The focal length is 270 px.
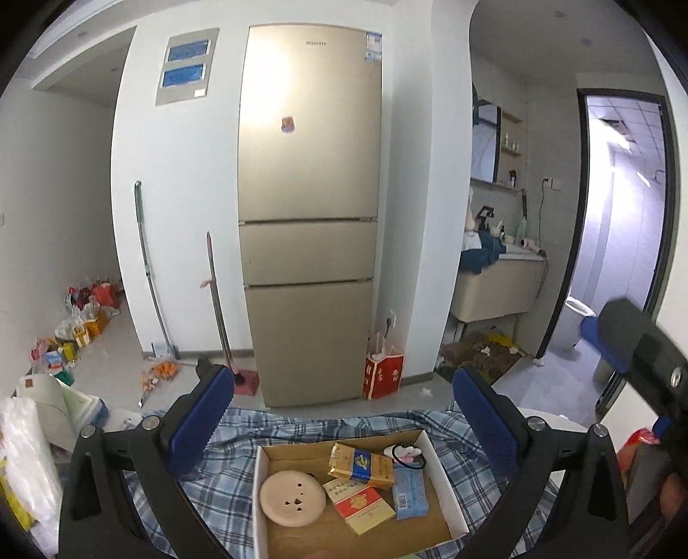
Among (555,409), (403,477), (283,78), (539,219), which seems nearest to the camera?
(403,477)

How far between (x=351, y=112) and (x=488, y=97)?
132.7 cm

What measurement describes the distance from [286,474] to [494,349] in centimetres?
205.4

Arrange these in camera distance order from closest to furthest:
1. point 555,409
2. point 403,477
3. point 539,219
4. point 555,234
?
point 403,477, point 555,409, point 555,234, point 539,219

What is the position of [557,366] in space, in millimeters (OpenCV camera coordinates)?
(1768, 637, 1590)

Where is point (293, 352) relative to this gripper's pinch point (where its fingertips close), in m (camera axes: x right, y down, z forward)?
(-0.228, 0.250, 1.033)

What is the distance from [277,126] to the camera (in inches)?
30.82

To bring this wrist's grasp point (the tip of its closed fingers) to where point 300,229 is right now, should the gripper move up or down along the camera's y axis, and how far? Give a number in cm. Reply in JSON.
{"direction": "up", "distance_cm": 25.7}

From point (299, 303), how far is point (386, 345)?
0.642 m

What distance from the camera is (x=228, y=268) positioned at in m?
1.459

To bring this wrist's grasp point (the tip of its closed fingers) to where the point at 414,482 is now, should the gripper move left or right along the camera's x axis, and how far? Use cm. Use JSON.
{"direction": "right", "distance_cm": 9.5}

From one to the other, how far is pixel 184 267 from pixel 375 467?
5.001 feet

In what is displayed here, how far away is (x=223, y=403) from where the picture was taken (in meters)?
0.094

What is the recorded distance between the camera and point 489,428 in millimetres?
74

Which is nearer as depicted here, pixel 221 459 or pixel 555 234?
pixel 221 459

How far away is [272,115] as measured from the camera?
76.3 cm

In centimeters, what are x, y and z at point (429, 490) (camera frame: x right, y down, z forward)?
(12.2, 28.5, 27.9)

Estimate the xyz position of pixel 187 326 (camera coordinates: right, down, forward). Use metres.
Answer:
(-1.039, 0.242, 1.529)

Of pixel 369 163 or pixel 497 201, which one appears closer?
pixel 369 163

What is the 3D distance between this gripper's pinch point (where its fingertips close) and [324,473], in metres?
0.293

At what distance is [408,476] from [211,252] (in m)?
1.147

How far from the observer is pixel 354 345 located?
1.221 m

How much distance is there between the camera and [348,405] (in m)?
1.365

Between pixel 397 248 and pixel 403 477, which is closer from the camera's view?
pixel 403 477

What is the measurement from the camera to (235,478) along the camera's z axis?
0.936 feet

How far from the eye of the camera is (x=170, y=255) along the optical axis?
1328mm

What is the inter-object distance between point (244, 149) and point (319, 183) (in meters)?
0.307
